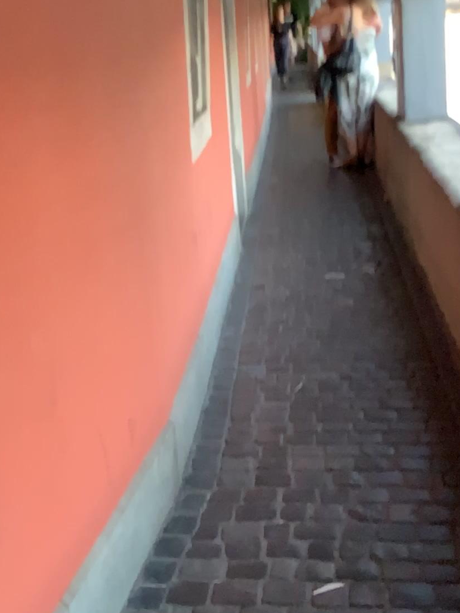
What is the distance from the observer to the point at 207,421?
3070 millimetres

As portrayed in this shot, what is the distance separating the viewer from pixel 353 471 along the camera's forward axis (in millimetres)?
2687

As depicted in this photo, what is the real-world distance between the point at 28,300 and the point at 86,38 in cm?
64

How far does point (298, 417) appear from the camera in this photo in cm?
307

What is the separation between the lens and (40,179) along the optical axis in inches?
68.0

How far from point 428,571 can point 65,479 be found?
0.94 metres

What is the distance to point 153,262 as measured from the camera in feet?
8.30

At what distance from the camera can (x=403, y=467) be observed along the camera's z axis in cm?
269

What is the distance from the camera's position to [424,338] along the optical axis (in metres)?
3.76

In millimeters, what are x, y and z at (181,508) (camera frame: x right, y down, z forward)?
(-138, 586, 2544)

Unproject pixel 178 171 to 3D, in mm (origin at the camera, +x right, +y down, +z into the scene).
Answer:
(-182, -474, 3060)

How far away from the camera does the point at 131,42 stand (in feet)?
7.50

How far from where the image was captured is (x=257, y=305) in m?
4.34

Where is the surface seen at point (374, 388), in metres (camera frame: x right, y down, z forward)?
(0.54, 0.31, 3.28)
